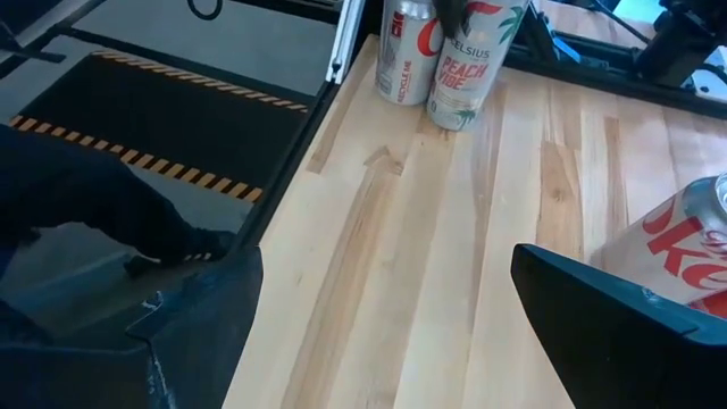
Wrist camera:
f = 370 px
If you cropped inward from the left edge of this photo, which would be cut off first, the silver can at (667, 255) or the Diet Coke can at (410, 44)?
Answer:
the Diet Coke can
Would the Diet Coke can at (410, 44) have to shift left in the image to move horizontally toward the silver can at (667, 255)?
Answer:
no
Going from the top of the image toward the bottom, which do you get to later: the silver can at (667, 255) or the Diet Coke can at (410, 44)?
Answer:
the silver can
